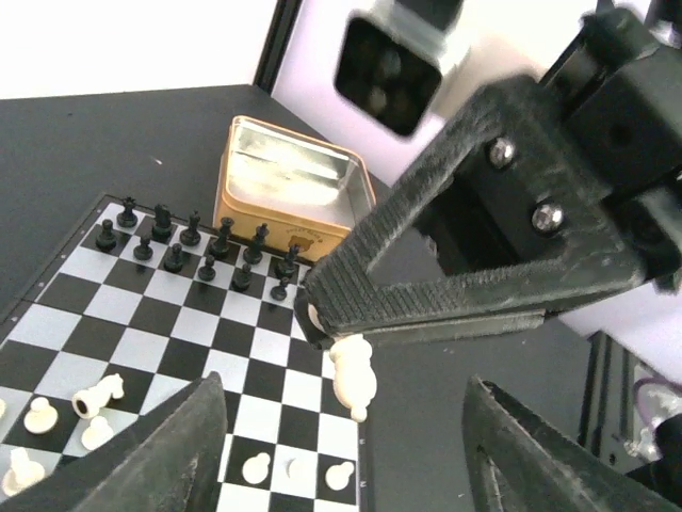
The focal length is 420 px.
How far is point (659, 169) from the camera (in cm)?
9.8
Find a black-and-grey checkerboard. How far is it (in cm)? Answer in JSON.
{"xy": [100, 315], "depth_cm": 30.9}
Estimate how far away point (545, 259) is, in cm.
10.7
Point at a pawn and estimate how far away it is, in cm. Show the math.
Position in the image: (41, 418)
Edges: (29, 411), (55, 423)
Span in the image = √((55 − 29)² + (423 − 411)²) = 29 px
Actual span ≈ 1.6 cm
Depth = focal length × actual span ÷ span in the image = 420 × 1.6 ÷ 29 = 23.2 cm
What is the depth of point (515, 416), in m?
0.072
